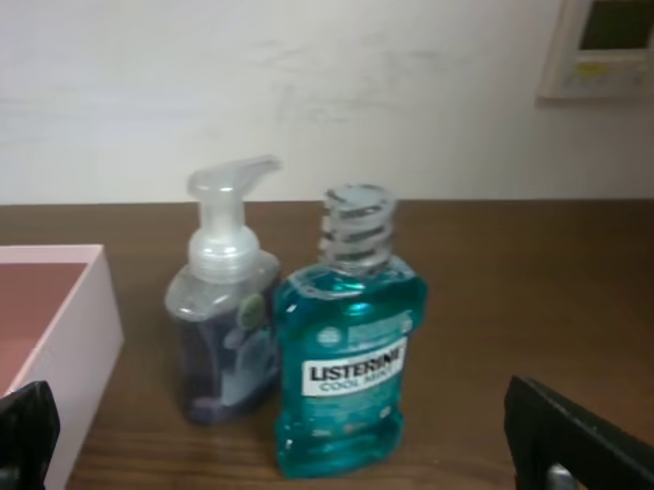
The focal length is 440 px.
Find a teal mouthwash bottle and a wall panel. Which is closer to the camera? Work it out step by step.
Teal mouthwash bottle: pixel (348, 339), depth ≈ 20.7 cm
Wall panel: pixel (620, 49), depth ≈ 51.3 cm
Comparison: 20.7 < 51.3
Closer to the camera: teal mouthwash bottle
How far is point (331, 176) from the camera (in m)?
0.612
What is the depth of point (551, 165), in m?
0.600
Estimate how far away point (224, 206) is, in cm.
23.8
